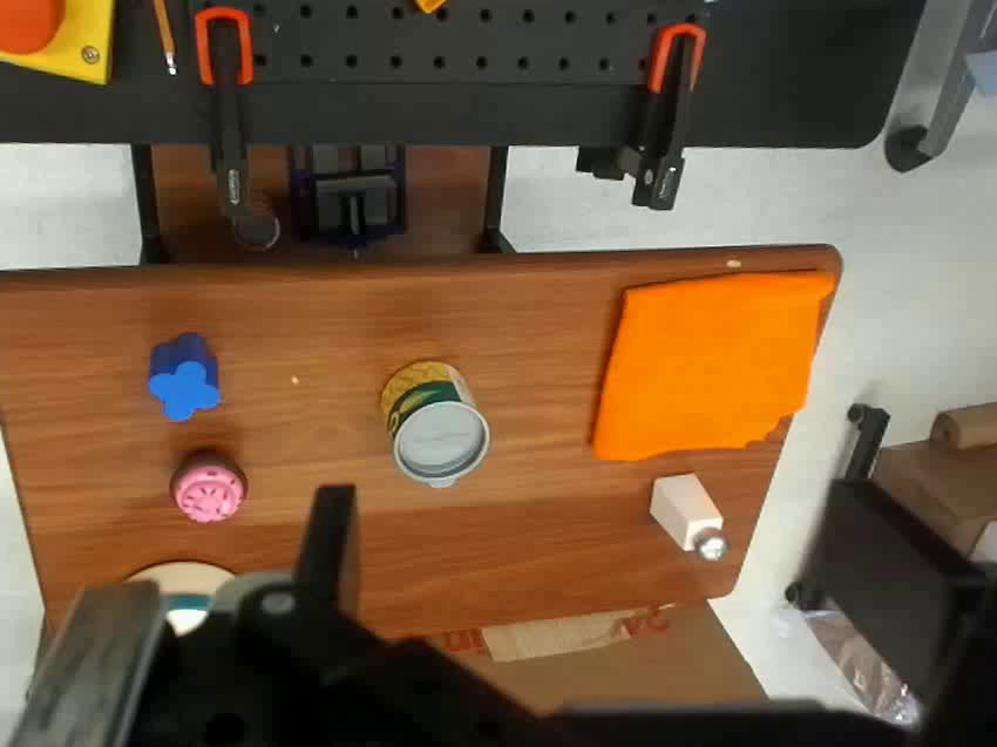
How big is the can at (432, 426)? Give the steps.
True size ≈ 8.8 cm
Opposite edges: (402, 368), (460, 477)
Apparent size = √((460 − 402)² + (477 − 368)²) = 123 px
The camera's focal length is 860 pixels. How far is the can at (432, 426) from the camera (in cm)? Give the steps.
Depth = focal length × true size ÷ apparent size = 860 × 8.8 ÷ 123 = 61.5 cm
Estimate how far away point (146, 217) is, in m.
1.12
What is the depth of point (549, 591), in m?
0.77
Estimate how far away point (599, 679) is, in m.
0.77
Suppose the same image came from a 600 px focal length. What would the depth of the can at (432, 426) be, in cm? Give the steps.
Depth = focal length × true size ÷ apparent size = 600 × 8.8 ÷ 123 = 42.9 cm
